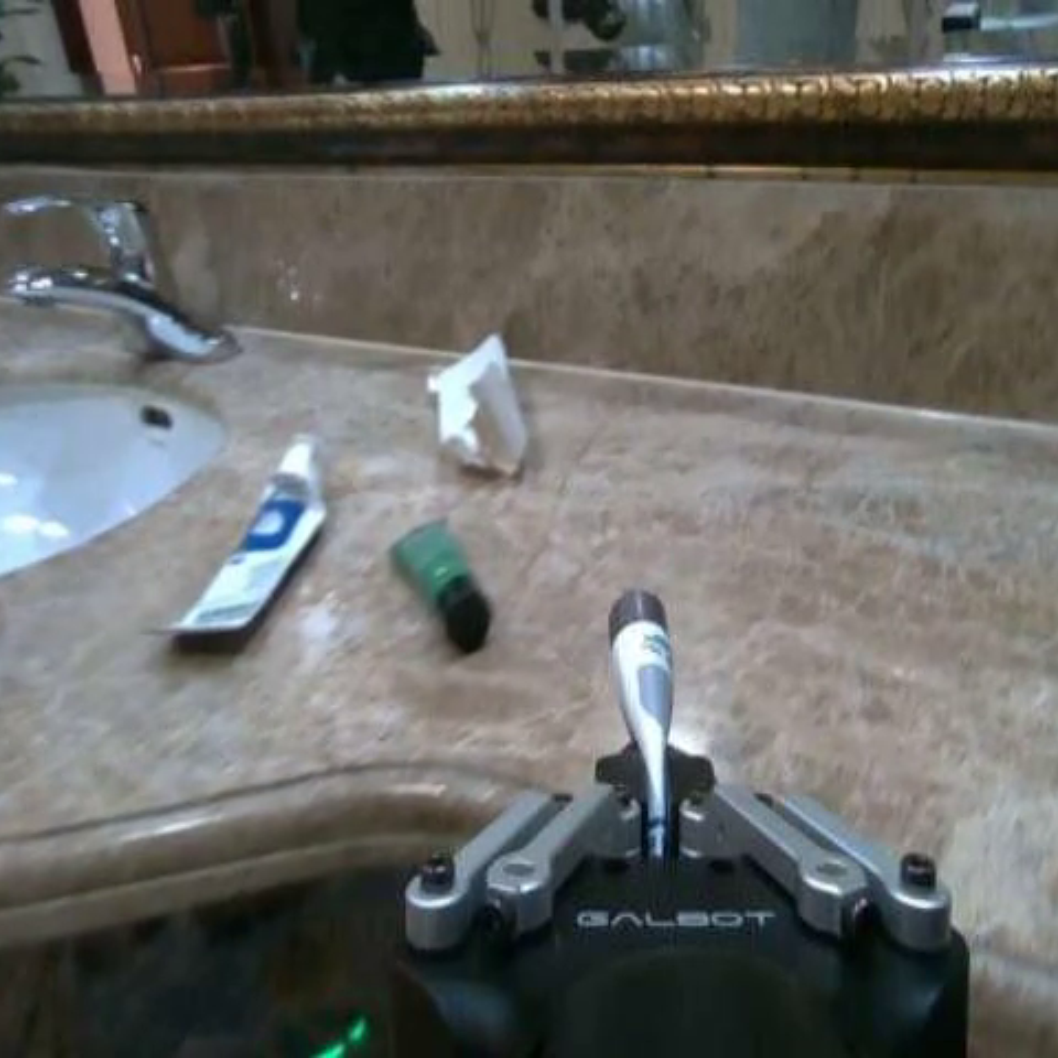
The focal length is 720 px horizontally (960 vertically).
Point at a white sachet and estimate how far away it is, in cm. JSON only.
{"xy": [479, 406], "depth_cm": 46.4}
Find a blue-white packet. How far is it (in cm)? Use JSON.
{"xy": [258, 558], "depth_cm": 41.8}
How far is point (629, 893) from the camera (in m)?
0.131
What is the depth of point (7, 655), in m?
0.374
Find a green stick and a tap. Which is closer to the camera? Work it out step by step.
Green stick: at (439, 583), depth ~ 37.5 cm
Tap: at (113, 274), depth ~ 67.7 cm
Comparison: 37.5 < 67.7
Closer to the camera: green stick
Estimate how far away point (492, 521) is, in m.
0.454
